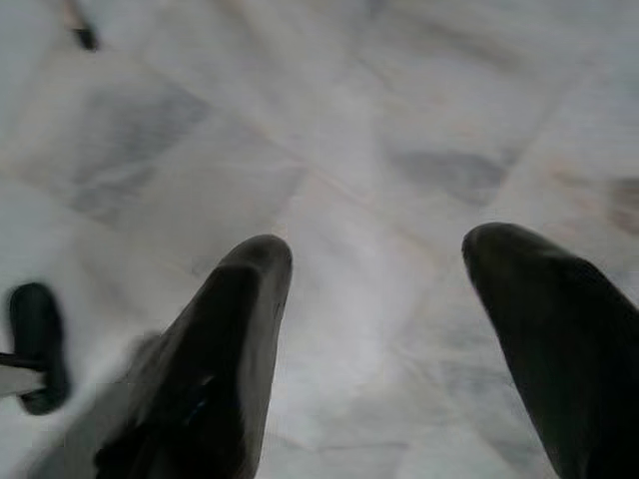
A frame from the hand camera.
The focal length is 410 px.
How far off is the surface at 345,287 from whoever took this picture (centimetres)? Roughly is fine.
64 centimeters.
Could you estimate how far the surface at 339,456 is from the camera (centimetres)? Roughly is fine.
63 centimeters.
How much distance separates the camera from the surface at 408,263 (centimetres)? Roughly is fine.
65 centimeters.
